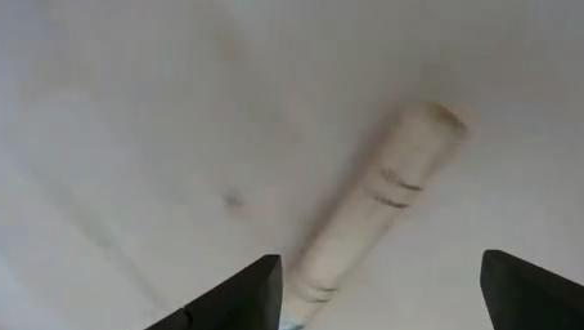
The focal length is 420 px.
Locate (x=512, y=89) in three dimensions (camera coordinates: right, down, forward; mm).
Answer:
(61, -21, 110)

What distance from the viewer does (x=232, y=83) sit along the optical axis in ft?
0.403

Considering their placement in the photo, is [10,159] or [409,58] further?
[10,159]

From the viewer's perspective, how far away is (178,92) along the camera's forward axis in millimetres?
127

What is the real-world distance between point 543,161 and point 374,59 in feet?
0.194

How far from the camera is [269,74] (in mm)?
120

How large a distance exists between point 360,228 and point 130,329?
0.112 meters

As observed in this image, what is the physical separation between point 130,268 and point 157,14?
9.4 cm

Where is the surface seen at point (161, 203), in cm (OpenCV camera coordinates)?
(-4.3, 1.3, 14.6)

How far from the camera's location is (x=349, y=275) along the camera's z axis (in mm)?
146

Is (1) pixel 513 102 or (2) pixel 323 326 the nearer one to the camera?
(1) pixel 513 102

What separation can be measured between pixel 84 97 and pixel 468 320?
15.0cm

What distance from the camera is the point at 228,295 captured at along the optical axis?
0.080m

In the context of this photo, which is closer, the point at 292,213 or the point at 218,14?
the point at 218,14

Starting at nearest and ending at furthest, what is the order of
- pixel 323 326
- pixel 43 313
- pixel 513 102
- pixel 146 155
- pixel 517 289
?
pixel 517 289, pixel 513 102, pixel 146 155, pixel 323 326, pixel 43 313

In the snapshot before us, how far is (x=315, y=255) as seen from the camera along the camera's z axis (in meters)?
0.141

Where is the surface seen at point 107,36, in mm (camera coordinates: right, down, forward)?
(-50, -35, 123)

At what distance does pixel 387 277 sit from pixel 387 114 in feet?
0.200

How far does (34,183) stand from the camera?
0.151m

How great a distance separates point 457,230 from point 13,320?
0.186 m

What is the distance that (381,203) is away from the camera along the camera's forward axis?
0.415ft

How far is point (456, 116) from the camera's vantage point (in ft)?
0.379

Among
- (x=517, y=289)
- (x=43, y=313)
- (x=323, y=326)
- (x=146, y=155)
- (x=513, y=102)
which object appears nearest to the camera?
(x=517, y=289)
